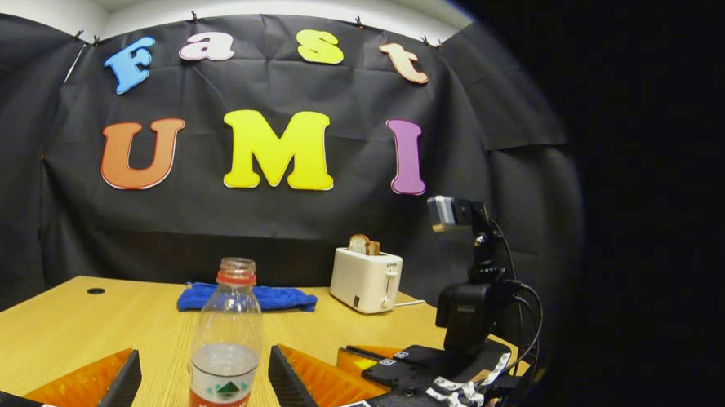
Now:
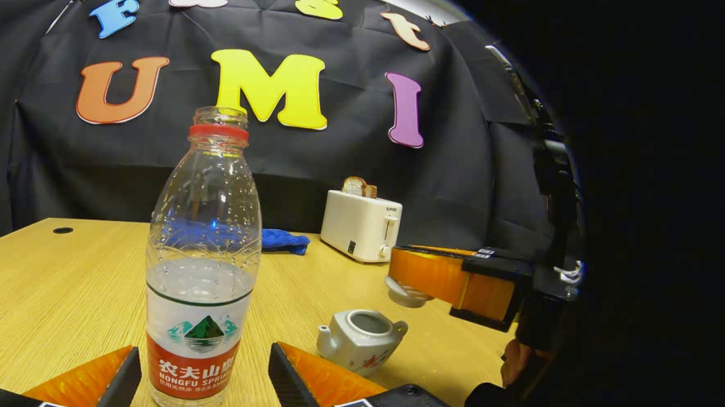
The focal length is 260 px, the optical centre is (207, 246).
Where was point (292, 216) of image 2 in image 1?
[304, 272]
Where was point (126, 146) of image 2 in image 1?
[150, 212]
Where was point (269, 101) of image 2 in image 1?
[279, 165]
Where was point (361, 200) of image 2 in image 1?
[364, 258]
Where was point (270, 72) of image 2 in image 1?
[279, 133]
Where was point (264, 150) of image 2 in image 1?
[276, 214]
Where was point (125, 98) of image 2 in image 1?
[146, 163]
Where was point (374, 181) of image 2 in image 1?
[377, 237]
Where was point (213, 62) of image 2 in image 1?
[226, 125]
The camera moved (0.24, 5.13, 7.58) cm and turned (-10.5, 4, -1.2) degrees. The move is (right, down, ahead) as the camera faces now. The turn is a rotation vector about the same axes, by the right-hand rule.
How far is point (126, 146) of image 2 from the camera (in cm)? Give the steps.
Match in image 1: (150, 212)
Lens distortion: too large to triangulate
Depth by eye ~ 63.6 cm
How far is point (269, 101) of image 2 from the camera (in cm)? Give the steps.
Match in image 1: (279, 165)
Lens distortion: too large to triangulate
Depth by eye ~ 58.9 cm
